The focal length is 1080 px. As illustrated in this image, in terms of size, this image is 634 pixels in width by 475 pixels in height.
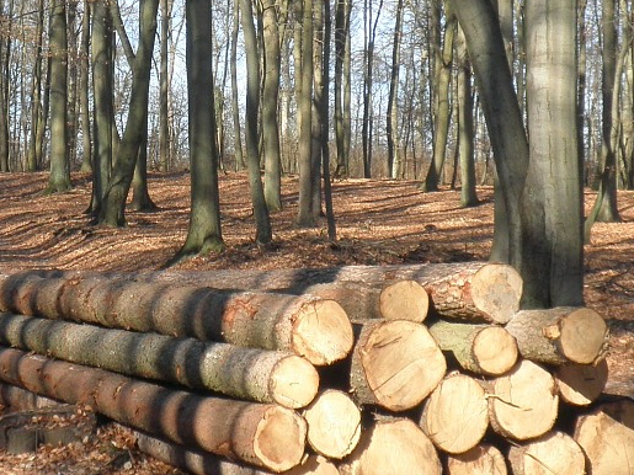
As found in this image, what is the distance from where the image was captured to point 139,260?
15.3m

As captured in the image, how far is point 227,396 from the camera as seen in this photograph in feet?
19.1

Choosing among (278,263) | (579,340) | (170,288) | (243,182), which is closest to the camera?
(579,340)

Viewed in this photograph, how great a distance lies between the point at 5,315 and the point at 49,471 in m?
2.21

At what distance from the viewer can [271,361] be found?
5409 mm

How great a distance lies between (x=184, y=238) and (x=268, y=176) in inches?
289

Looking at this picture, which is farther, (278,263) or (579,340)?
(278,263)

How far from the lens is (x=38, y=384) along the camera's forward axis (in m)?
7.55

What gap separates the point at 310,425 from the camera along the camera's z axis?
536cm

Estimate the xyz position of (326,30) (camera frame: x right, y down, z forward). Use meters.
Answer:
(0.14, -3.06, 15.85)

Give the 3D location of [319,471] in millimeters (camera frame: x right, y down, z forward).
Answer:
(4, 1145, 5429)

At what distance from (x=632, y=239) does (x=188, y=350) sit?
1246 centimetres

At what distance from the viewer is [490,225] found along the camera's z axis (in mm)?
18395

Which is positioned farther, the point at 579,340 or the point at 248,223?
the point at 248,223

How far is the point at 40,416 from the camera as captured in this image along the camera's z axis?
283 inches

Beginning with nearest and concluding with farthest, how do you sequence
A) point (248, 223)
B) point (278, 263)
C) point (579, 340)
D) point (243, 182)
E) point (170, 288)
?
1. point (579, 340)
2. point (170, 288)
3. point (278, 263)
4. point (248, 223)
5. point (243, 182)

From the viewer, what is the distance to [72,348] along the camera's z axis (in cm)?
728

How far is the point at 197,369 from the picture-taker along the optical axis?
19.6 ft

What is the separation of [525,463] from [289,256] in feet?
28.5

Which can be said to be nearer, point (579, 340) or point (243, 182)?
point (579, 340)

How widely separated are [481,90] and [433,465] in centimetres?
313

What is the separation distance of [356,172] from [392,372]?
142 feet

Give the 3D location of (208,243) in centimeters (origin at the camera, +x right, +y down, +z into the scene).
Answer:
(-148, 7, 1472)
